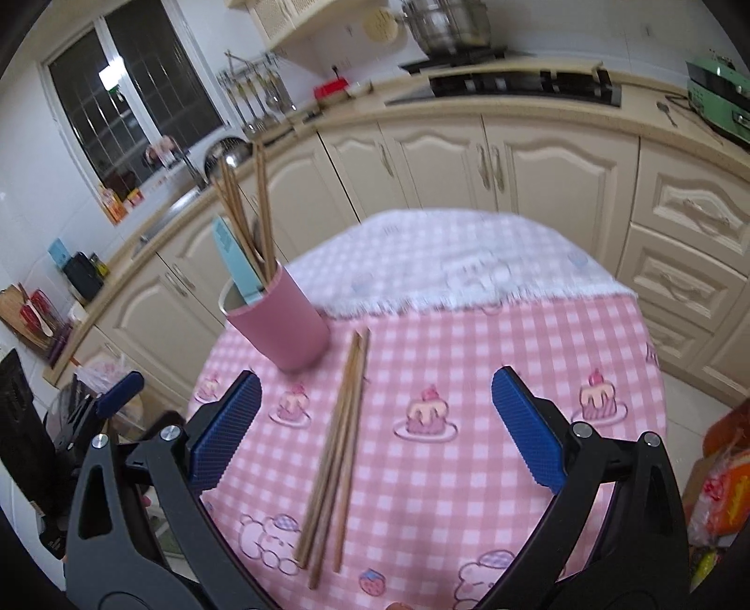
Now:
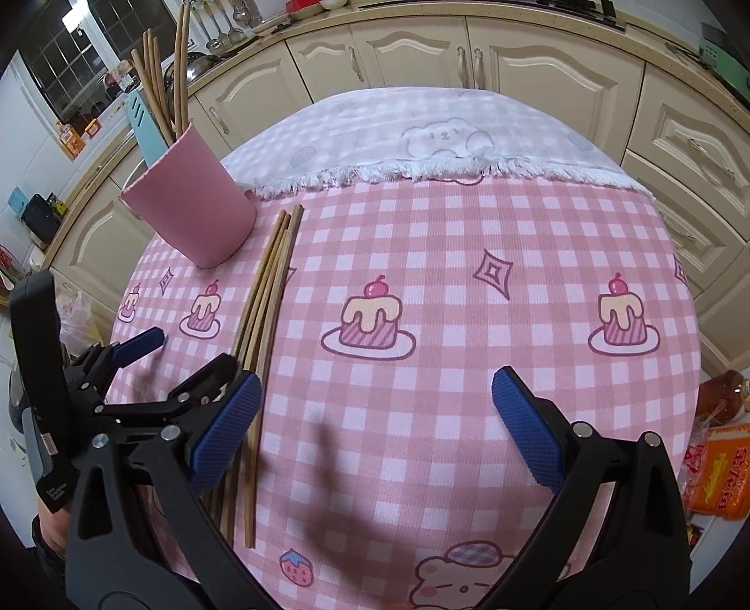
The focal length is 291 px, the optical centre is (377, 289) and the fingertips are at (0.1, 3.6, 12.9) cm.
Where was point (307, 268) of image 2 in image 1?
[379, 380]
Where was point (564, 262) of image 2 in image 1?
[557, 367]
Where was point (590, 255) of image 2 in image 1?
[576, 359]
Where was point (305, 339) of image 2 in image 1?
[382, 429]
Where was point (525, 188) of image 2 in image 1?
[532, 311]
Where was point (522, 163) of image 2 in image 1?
[531, 289]
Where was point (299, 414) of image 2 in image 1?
[379, 478]
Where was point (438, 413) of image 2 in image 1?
[472, 471]
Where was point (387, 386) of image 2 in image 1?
[439, 457]
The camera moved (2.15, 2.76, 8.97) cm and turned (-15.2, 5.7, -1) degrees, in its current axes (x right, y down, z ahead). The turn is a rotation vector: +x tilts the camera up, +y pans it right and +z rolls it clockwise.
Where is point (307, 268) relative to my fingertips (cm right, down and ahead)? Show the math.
In image 1: (379, 380)
Lens distortion: small
With the camera's turn undone = (379, 380) rotated by (15.2, -5.7, 1) degrees = (350, 300)
Shift in x = 350 - 307 = 43 px
Pixels from centre = 350 - 377 = -27 px
Depth = (focal length * move right - pixels from centre * move ahead) / shift = (291 * 2.15 - (-27) * 8.97) / 43 = (625.65 - (-242.19)) / 43 = 867.84 / 43 = 20.2 cm
Right of the camera ≈ -5.0 cm
Down from the camera ≈ -1.4 cm
Offset = (right, down, depth) - fingertips = (-5.0, -1.4, 20.2) - (0.1, 3.6, 12.9) = (-5.1, -5.0, 7.3) cm
Between the fingers? no
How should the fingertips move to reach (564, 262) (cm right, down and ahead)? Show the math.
In image 1: (557, 367)
Lens distortion: too large to triangulate
Depth ≈ 15.0 cm
Right of the camera ≈ 11.4 cm
Down from the camera ≈ -1.6 cm
Offset = (right, down, depth) - fingertips = (11.4, -1.6, 15.0) - (0.1, 3.6, 12.9) = (11.3, -5.2, 2.1) cm
Between the fingers? no
